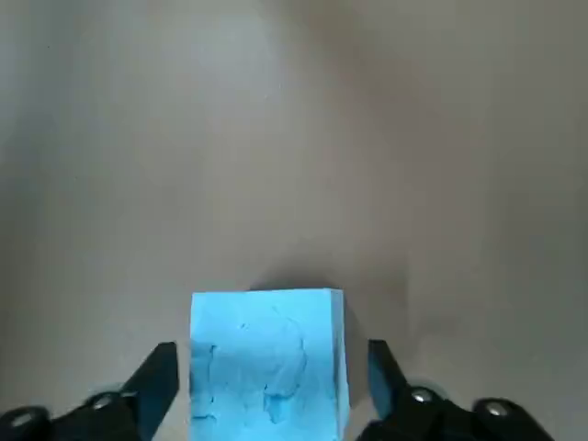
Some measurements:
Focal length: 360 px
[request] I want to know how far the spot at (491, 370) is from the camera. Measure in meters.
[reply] Roughly 0.168 m.
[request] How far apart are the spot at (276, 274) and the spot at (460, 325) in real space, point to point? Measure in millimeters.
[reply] My estimate is 98 mm.
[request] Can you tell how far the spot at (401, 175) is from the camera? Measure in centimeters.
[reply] Close to 19.7 cm.
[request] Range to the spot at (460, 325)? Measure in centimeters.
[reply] It's about 17.5 cm away.
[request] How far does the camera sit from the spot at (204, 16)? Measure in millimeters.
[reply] I'd estimate 252 mm.
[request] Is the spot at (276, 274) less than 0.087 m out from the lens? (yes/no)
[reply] no
